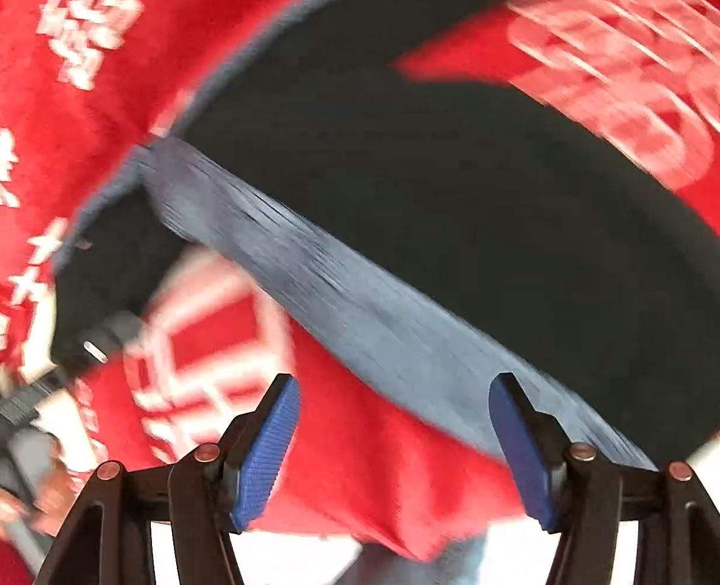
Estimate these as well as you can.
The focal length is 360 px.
Could you check if the point at x=86, y=278 is closer to the camera than 16 cm? Return a boolean.
false
How much farther from the viewer is the point at x=388, y=214 than the point at x=571, y=505? Answer in cm.
approx. 11.8 cm
How far away from the viewer does the point at x=346, y=63 sit? Answer in cm.
approx. 20.3 cm
Report the depth value at the point at x=264, y=125. Answer in cm.
approx. 23.0 cm
Compare the depth of the point at x=129, y=451 and the point at x=180, y=361. Which is farther?
the point at x=129, y=451
Judging from the image, how far is the point at x=571, y=505 from the point at x=86, y=278? Answer in cm.
approx. 54.8 cm
how far is the point at x=346, y=63 from the point at x=264, y=125 in real life
Answer in cm.
approx. 7.1 cm
